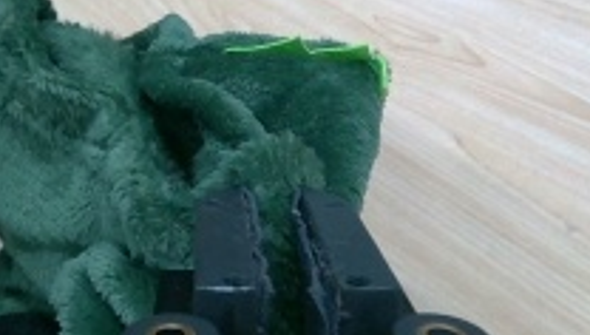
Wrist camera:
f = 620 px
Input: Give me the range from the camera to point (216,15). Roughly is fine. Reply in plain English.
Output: Close to 0.33 m.
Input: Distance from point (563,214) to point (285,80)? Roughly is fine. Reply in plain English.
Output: It comes to 0.15 m.
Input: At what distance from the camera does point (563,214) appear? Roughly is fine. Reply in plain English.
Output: 0.24 m from the camera.
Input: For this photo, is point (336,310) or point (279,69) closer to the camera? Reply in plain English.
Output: point (336,310)
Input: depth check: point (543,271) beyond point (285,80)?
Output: yes
